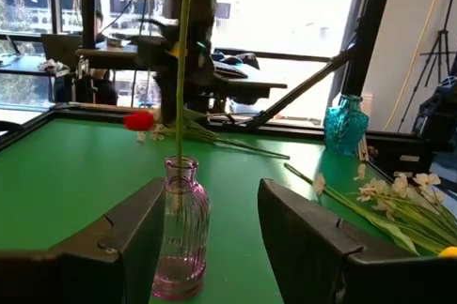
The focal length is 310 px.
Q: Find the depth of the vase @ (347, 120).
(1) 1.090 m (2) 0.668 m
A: 2
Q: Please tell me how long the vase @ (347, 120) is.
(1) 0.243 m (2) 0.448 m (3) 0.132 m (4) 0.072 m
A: 3
